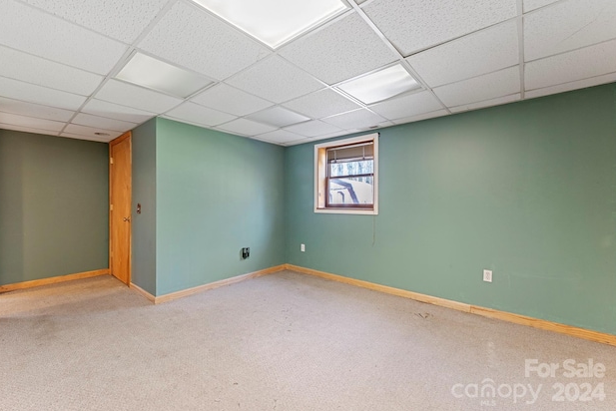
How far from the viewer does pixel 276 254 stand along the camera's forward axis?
4908 mm

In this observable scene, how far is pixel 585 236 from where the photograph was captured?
2.54 m

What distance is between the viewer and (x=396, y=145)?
3.71 metres

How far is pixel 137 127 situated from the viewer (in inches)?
149

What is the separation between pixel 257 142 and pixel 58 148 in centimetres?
298

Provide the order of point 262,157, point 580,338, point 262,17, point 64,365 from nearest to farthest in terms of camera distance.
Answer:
point 262,17 → point 64,365 → point 580,338 → point 262,157

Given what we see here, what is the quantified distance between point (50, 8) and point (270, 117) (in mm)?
2086

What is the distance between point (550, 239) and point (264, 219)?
367cm

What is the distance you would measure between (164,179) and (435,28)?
320cm

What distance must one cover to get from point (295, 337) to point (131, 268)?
2779 millimetres

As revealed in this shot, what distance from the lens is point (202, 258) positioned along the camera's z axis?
3870 mm

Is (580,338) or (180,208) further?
(180,208)

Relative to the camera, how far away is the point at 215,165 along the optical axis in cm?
400

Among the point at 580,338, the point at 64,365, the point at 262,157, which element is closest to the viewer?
the point at 64,365

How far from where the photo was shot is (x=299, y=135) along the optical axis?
13.8ft

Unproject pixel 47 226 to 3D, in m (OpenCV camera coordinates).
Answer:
(-3.89, 0.32, 4.21)

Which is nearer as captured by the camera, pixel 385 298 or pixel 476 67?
pixel 476 67

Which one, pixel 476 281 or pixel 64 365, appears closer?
pixel 64 365

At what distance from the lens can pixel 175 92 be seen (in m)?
2.65

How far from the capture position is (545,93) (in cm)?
262

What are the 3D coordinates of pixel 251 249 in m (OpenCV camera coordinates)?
(-0.91, 0.71, 4.51)

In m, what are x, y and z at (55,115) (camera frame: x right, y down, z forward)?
(-2.85, -1.02, 3.18)

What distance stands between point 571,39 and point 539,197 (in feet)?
4.98
